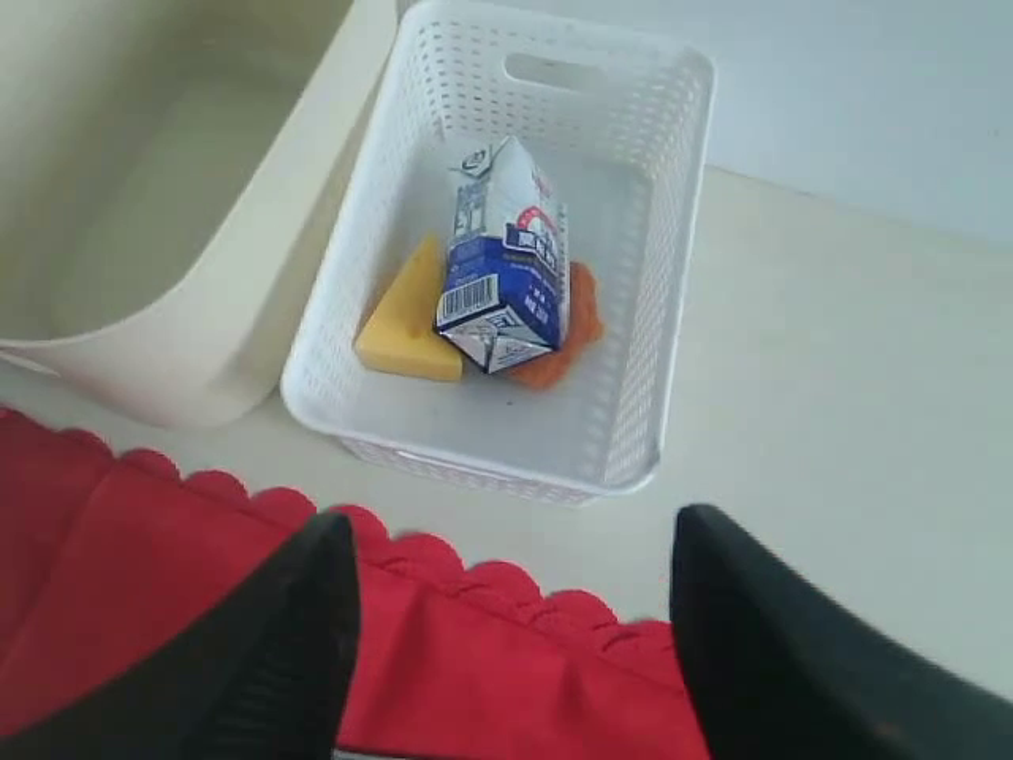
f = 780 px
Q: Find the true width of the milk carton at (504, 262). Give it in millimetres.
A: 61 mm.
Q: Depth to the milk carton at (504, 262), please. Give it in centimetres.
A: 34.3 cm.
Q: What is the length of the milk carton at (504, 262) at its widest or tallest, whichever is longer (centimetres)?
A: 11.3 cm.
